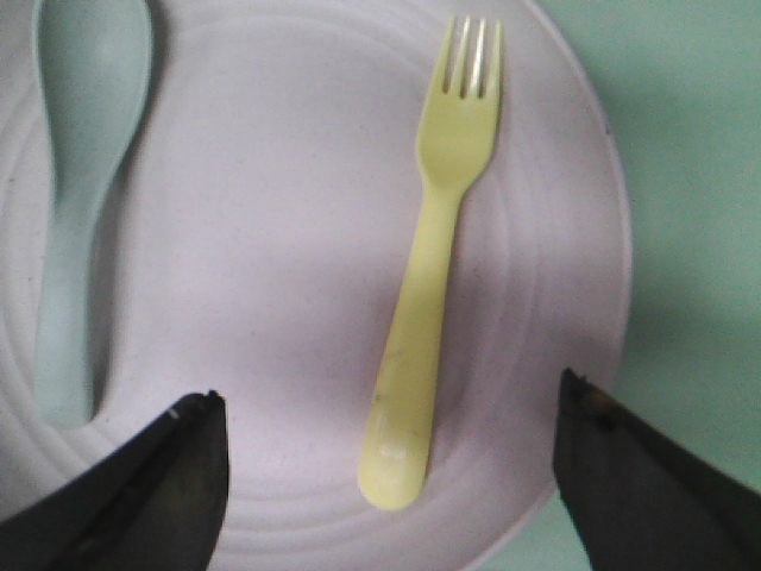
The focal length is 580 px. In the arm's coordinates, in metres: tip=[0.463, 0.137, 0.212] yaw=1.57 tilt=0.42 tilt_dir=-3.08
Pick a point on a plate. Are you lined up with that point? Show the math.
Plate: at (263, 207)
Going straight down, the gripper lands at: (396, 385)
Gap right in the picture ≈ -0.044 m
Gap up in the picture ≈ 0.060 m
Picture right, in the arm's axes = (cos(yaw), sin(yaw)) = (cos(1.57), sin(1.57)) = (0.001, 1.000)
Picture up, in the arm's axes = (-sin(yaw), cos(yaw)) = (-1.000, 0.001)
Move = gap right × picture right + gap up × picture up = -0.044 × (0.001, 1.000) + 0.060 × (-1.000, 0.001) = (-0.060, -0.044) m
Target = tip + move = (0.463, 0.137) + (-0.060, -0.044) = (0.403, 0.093) m
Distance to move = √((-0.060)² + (-0.044)²) = 0.074 m
Lined up (within 0.02 m)? 0.074 ≥ 0.02, so no
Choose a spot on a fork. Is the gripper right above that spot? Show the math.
Fork: at (460, 112)
Going straight down, the gripper lands at: (396, 385)
Gap right in the picture ≈ 0.023 m
Gap up in the picture ≈ 0.088 m
Picture right, in the arm's axes = (cos(yaw), sin(yaw)) = (cos(1.57), sin(1.57)) = (0.001, 1.000)
Picture up, in the arm's axes = (-sin(yaw), cos(yaw)) = (-1.000, 0.001)
Move = gap right × picture right + gap up × picture up = 0.023 × (0.001, 1.000) + 0.088 × (-1.000, 0.001) = (-0.088, 0.023) m
Target = tip + move = (0.463, 0.137) + (-0.088, 0.023) = (0.375, 0.160) m
Distance to move = √((-0.088)² + 0.023²) = 0.091 m
Lined up (within 0.02 m)? 0.091 ≥ 0.02, so no
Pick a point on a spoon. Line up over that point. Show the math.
Spoon: at (93, 44)
Going straight down, the gripper lands at: (396, 385)
Gap right in the picture ≈ -0.101 m
Gap up in the picture ≈ 0.118 m
Picture right, in the arm's axes = (cos(yaw), sin(yaw)) = (cos(1.57), sin(1.57)) = (0.001, 1.000)
Picture up, in the arm's axes = (-sin(yaw), cos(yaw)) = (-1.000, 0.001)
Move = gap right × picture right + gap up × picture up = -0.101 × (0.001, 1.000) + 0.118 × (-1.000, 0.001) = (-0.118, -0.101) m
Target = tip + move = (0.463, 0.137) + (-0.118, -0.101) = (0.345, 0.036) m
Distance to move = √((-0.118)² + (-0.101)²) = 0.155 m
Lined up already (within 0.02 m)? 0.155 ≥ 0.02, so no
